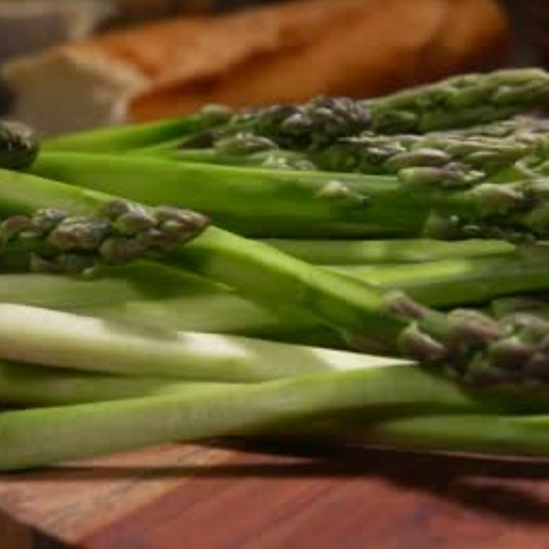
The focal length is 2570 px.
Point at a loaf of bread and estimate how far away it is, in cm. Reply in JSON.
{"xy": [262, 53], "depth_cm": 82.5}
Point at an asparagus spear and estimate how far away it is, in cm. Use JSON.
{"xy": [201, 256], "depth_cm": 55.3}
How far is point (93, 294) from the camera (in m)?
0.56
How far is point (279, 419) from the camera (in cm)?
52.5
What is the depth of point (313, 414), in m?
0.52
